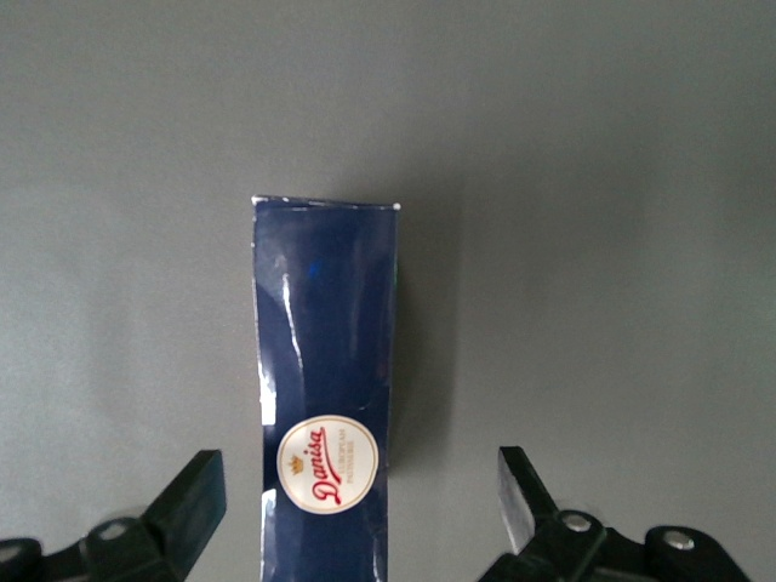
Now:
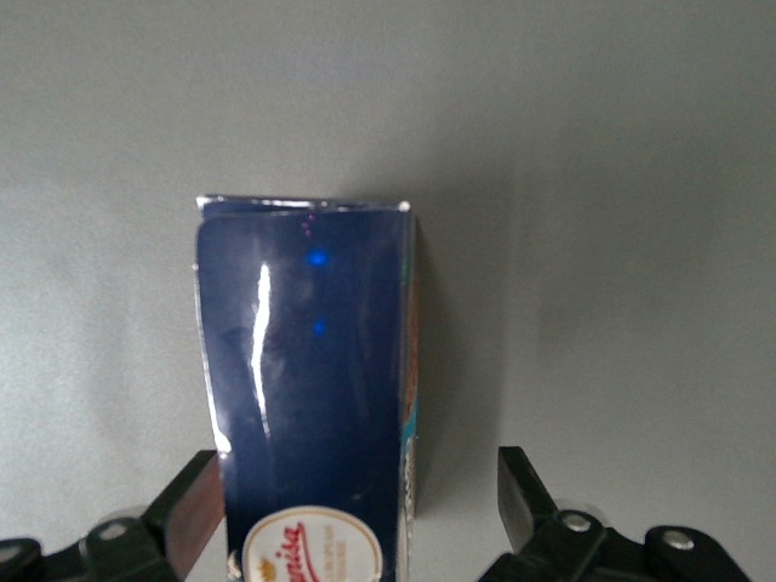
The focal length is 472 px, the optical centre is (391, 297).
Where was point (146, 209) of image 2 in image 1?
[150, 210]
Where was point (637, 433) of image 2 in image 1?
[562, 399]
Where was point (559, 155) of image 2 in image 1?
[500, 174]
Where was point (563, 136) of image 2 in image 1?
[503, 159]
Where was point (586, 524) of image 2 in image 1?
on the gripper
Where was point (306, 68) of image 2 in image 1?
[296, 96]
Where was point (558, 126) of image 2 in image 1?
[499, 151]
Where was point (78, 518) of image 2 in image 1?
[73, 492]
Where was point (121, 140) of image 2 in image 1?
[130, 149]
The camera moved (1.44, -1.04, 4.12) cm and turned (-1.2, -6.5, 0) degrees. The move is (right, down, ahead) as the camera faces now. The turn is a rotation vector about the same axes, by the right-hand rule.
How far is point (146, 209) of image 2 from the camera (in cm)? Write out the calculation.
Match in image 1: (150, 210)
Lens distortion: small
With the camera's turn undone = (150, 210) rotated by (1.2, 6.5, 0) degrees = (213, 204)
Disparity in x = 213 − 146 = 67 px
Pixels from centre = 213 − 391 = -178 px
Depth = (focal length × move right − pixels from centre × move ahead) / disparity = (472 × 1.44 − (-178) × 4.12) / 67 = (679.68 − (-733.36)) / 67 = 1413.04 / 67 = 21.1 cm
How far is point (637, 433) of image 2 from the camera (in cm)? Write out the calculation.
Match in image 1: (562, 399)
Lens distortion: small
With the camera's turn undone = (562, 399) rotated by (1.2, 6.5, 0) degrees = (625, 393)
Disparity in y = 393 − 433 = -40 px
Pixels from centre = 393 − 297 = 96 px
Depth = (focal length × move down − pixels from centre × move ahead) / disparity = (472 × (-1.04) − 96 × 4.12) / (-40) = (-490.88 − 395.52) / (-40) = -886.4 / (-40) = 22.2 cm
